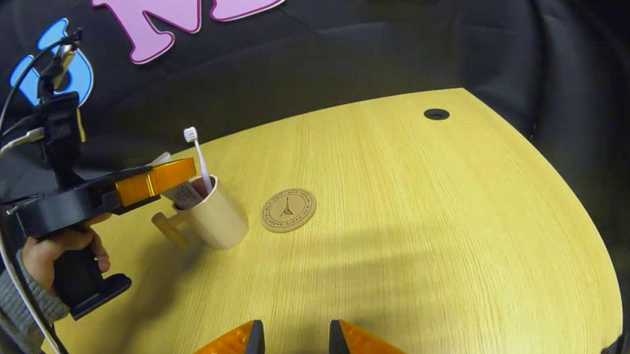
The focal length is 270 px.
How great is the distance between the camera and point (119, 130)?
0.59m

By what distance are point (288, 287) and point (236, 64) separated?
1.689ft

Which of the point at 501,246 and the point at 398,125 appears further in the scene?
the point at 398,125

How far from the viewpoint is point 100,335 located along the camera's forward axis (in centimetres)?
26.1

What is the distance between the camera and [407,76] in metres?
0.57

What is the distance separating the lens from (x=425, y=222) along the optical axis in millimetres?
301

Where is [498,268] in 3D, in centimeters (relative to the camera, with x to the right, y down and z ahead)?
(20.3, 10.1, 21.8)

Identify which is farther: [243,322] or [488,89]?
[488,89]

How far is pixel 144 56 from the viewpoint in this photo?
0.44 m

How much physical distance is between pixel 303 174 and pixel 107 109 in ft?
1.89

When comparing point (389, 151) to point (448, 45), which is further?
point (448, 45)

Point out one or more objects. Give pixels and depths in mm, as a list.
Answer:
- round brown coaster [288, 210]: 391 mm
- cream cup [214, 216]: 343 mm
- pale wooden desktop [420, 237]: 286 mm

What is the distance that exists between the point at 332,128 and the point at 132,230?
20.73 inches

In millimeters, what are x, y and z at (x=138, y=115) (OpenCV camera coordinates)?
(-460, -205, 573)

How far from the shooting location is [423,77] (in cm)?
57.3

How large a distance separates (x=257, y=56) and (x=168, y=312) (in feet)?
1.88

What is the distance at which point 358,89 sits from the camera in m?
0.61

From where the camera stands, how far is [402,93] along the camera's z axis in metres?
0.61
